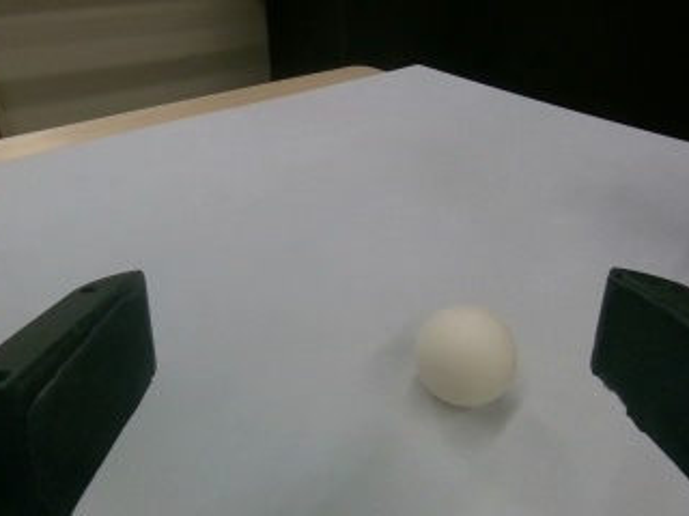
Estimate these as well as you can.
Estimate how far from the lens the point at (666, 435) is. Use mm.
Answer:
Somewhere near 72 mm.
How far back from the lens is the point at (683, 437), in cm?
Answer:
Looks like 6.9 cm.
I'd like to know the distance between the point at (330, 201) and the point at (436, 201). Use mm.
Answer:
approx 75 mm
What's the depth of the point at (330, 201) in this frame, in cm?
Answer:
I'd say 32.4 cm.
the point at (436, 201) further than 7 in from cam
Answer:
yes
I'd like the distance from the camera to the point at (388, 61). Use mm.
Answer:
I'd say 1216 mm.
